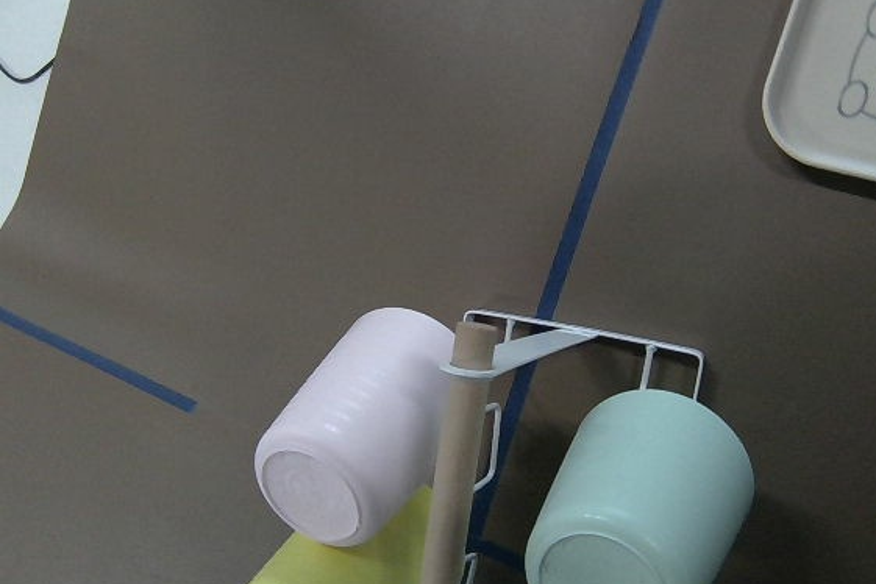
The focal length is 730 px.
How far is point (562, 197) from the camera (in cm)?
39.5
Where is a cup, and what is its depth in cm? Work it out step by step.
Location: (650, 495)
Edge pixels: (554, 481), (720, 564)
Apparent size = sqrt((720 - 554)^2 + (564 - 481)^2) = 186 px
Real size: about 6.3 cm
Depth = focal length * real size / apparent size = 730 * 6.3 / 186 = 24.7 cm
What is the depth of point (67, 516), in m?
0.550
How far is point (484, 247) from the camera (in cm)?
41.3
